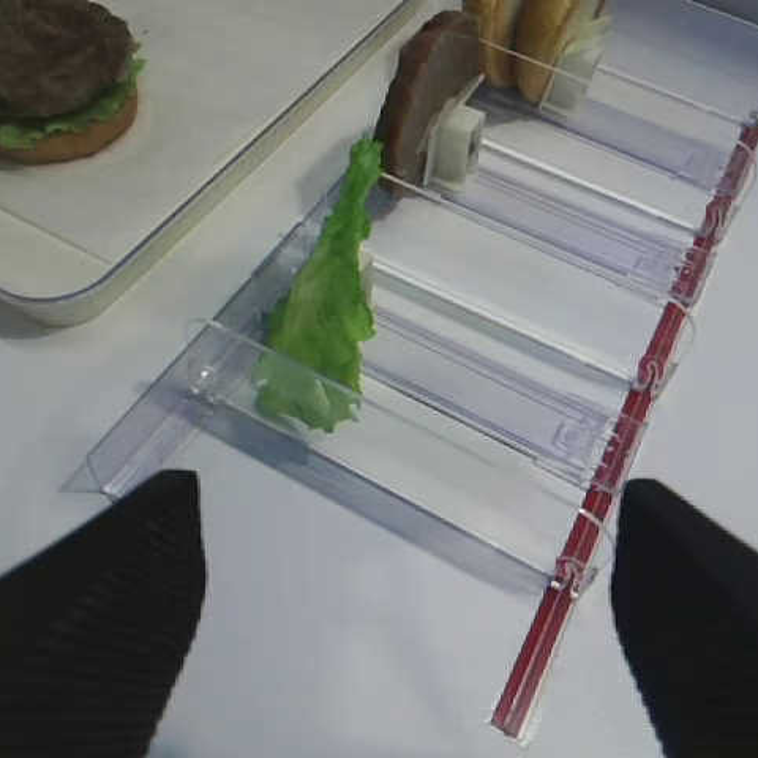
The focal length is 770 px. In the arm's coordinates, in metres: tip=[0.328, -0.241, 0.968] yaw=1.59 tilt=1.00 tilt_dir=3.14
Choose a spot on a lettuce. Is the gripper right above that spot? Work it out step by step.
Lettuce: at (322, 308)
Spot straight below the gripper: (396, 725)
Gap right in the picture ≈ -0.030 m
Gap up in the picture ≈ 0.124 m
Picture right, in the arm's axes = (cos(yaw), sin(yaw)) = (cos(1.59), sin(1.59)) = (-0.019, 1.000)
Picture up, in the arm's axes = (-sin(yaw), cos(yaw)) = (-1.000, -0.019)
Move = gap right * picture right + gap up * picture up = -0.030 * (-0.019, 1.000) + 0.124 * (-1.000, -0.019) = (-0.123, -0.032) m
New position = tip + move = (0.328, -0.241) + (-0.123, -0.032) = (0.205, -0.273) m
Distance to move = sqrt((-0.123)^2 + (-0.032)^2) = 0.127 m
Lined up (within 0.02 m)? 0.127 >= 0.02, so no
